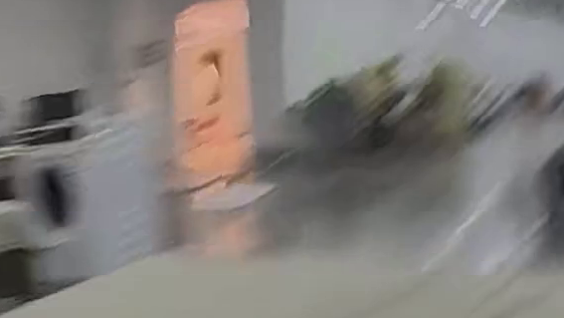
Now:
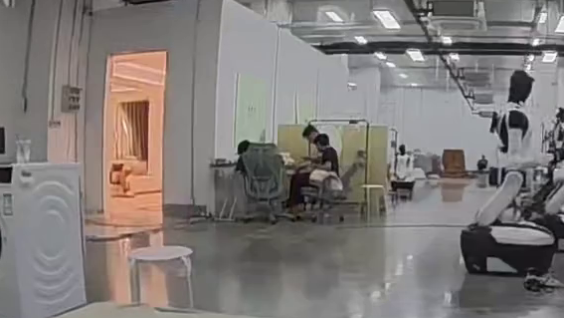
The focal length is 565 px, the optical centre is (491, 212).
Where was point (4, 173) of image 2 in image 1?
[65, 135]
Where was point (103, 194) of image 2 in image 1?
[178, 147]
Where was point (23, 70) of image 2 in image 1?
[95, 33]
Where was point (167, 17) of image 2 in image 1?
out of view
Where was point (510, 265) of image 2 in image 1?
out of view
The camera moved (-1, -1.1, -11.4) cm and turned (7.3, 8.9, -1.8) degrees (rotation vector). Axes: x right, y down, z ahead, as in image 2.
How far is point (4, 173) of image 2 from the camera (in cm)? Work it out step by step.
In image 1: (65, 135)
Lens distortion: too large to triangulate
Estimated depth ≈ 214.8 cm
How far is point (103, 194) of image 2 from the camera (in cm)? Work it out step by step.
In image 1: (178, 147)
Lens distortion: too large to triangulate
Estimated depth ≈ 697.2 cm
